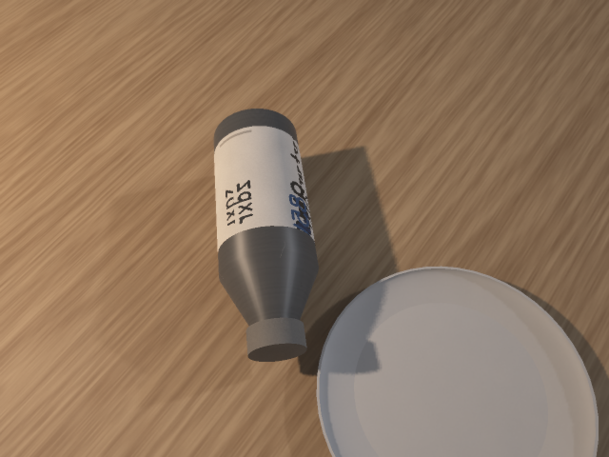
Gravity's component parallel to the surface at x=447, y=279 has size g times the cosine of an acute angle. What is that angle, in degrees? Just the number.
65
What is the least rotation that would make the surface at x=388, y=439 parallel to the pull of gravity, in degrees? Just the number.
90
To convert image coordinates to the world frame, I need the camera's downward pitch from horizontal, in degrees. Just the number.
59
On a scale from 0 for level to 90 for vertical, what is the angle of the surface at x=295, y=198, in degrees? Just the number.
52
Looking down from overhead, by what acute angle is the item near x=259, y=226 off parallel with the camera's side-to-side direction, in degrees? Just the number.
82
